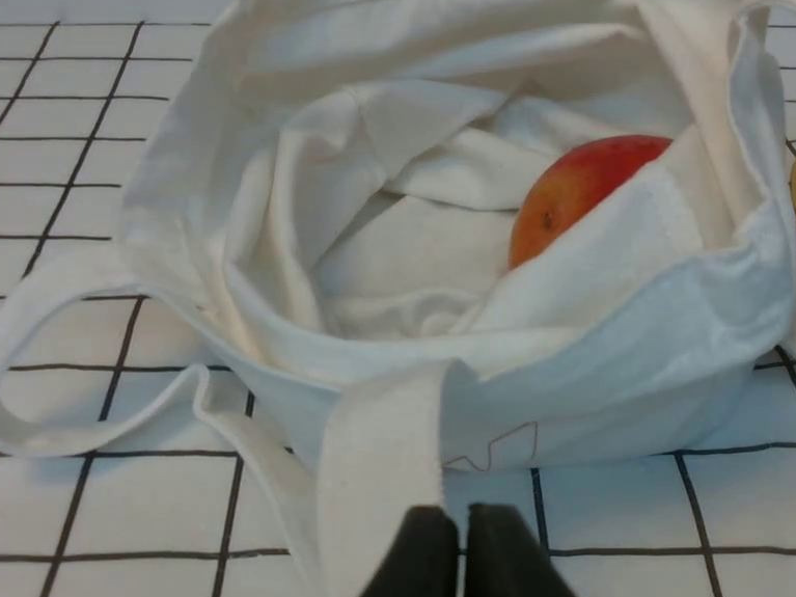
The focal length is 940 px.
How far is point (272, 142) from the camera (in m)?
0.34
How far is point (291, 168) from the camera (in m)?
0.33
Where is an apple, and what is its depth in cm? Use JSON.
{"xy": [570, 194], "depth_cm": 29.7}
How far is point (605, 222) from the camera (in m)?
0.25
